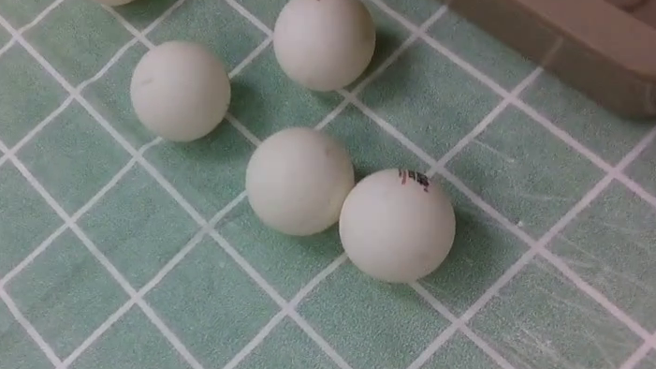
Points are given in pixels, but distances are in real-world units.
Input: Say how far pixel (467, 176) is from pixel (611, 172). Roughly is fine. Tell me briefly.
Output: Roughly 51 millimetres in a straight line.
Input: In terms of distance from the camera, does pixel (496, 330) exceed pixel (362, 100)? Write 1 for yes and 0 for no.
Output: 0
Input: How far from the camera would you say pixel (626, 225) is? Roughly is fine. Tell me briefly.
Output: 312 millimetres.
